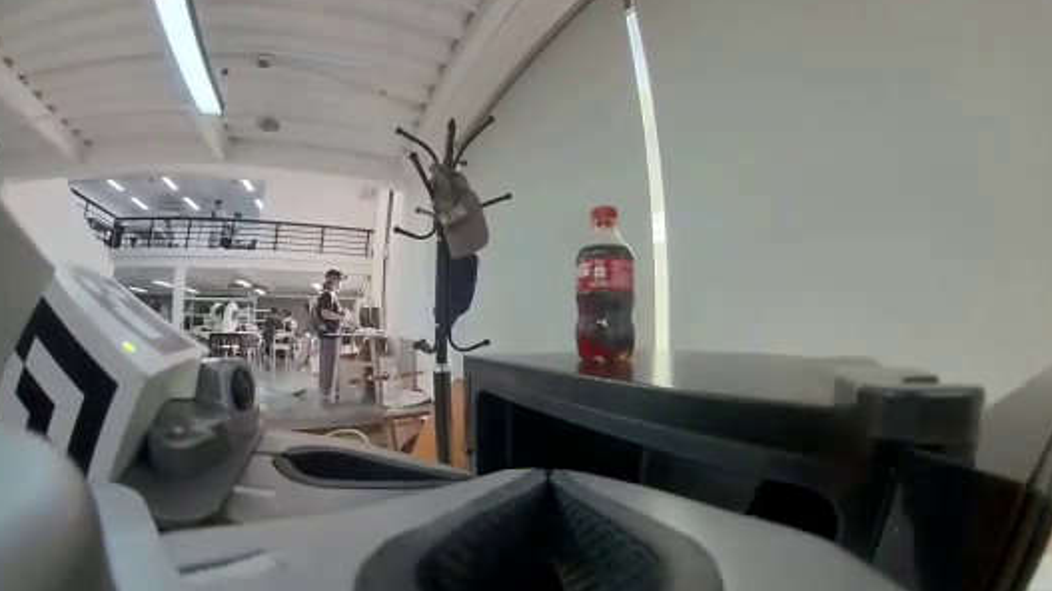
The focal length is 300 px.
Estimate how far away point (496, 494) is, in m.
0.09
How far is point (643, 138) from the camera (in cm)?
81.3
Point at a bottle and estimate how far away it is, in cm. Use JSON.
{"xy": [603, 286], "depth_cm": 28.7}
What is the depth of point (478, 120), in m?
1.95
